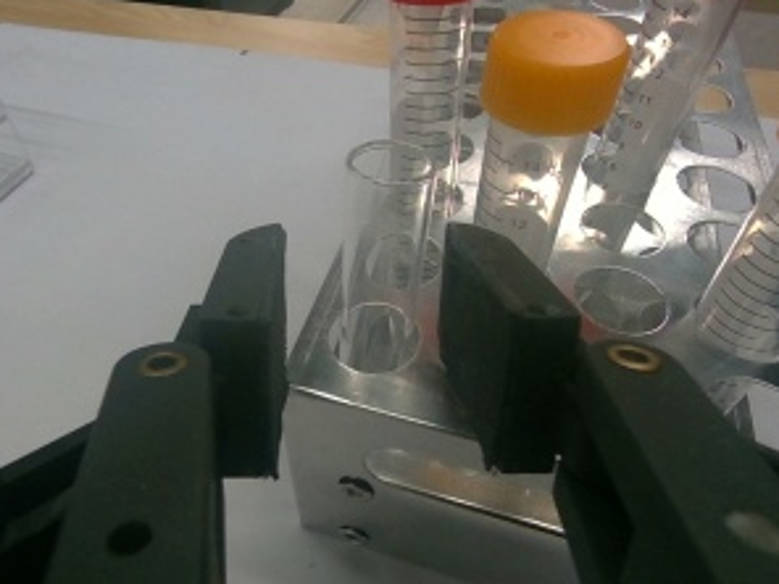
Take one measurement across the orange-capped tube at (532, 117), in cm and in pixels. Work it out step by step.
True size ≈ 3.5 cm
Endpoints: (489, 228), (574, 15)
Size in the image = √((574 − 489)² + (228 − 15)²) = 229 px
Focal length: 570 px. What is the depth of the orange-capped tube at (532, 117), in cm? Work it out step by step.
Depth = focal length × true size / size in the image = 570 × 3.5 / 229 = 8.7 cm
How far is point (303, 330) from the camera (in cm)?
12.0
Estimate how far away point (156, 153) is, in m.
0.294
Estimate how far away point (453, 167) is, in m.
0.133
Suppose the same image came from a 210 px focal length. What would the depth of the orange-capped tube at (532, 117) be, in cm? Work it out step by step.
Depth = focal length × true size / size in the image = 210 × 3.5 / 229 = 3.2 cm
